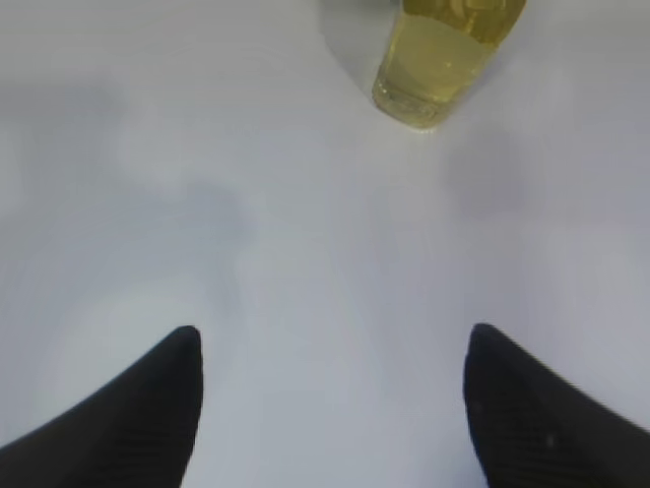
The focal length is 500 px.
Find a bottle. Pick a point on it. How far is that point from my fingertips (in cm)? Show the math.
Where the fingertips would meet: at (334, 359), depth ≈ 12.0 cm
Bottle: at (445, 40), depth ≈ 27.5 cm
Ahead = object depth − fingertip depth = 27.5 − 12.0 = 15.5 cm
Right of the fingertips ≈ 6.4 cm
Down from the fingertips ≈ -13.4 cm
Distance = √(ahead² + right² + down²) = √(15.5² + 6.4² + (-13.4)²) = 21.5 cm
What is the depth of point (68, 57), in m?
0.381
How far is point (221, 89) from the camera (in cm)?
38.4
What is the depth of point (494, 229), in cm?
37.7
